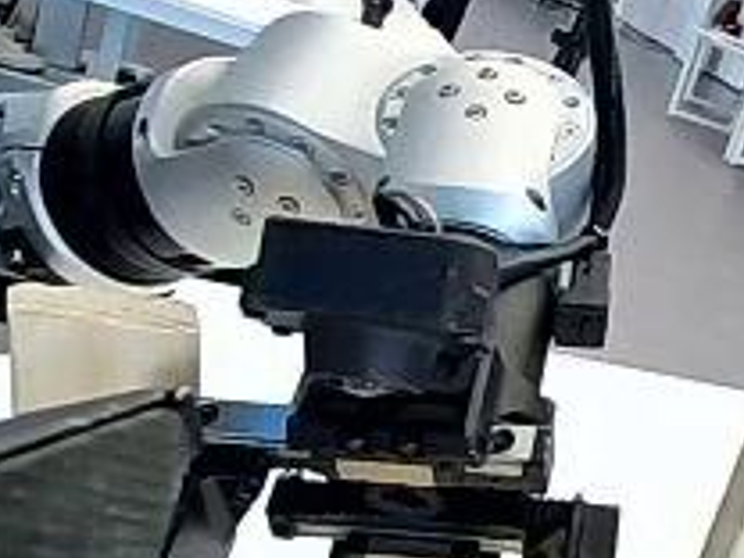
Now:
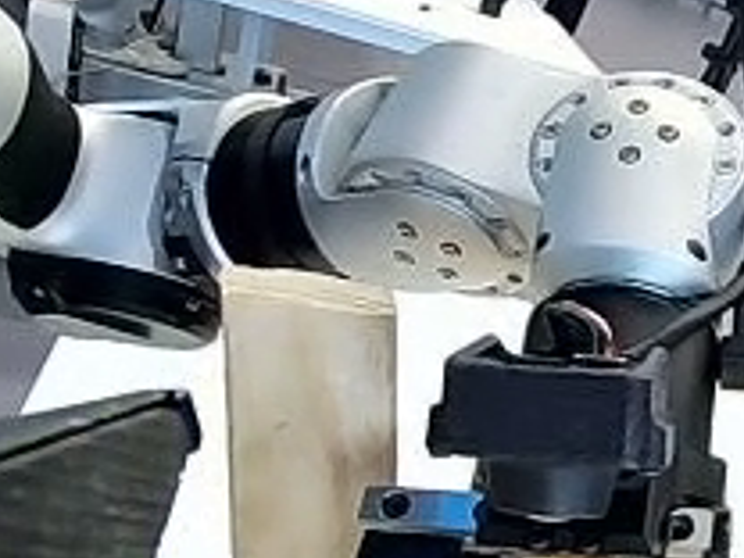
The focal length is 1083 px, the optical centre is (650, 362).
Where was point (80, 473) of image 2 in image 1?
on the gripper
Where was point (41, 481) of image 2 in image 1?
on the gripper
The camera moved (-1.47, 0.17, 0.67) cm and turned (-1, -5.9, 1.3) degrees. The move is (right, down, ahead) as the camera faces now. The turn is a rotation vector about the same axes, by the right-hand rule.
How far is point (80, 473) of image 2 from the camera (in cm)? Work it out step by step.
Match in image 1: it moves with the camera, so can't triangulate
Estimated depth ~ 8.0 cm
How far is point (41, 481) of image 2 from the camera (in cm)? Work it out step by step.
Match in image 1: it moves with the camera, so can't triangulate
Estimated depth ~ 7.5 cm
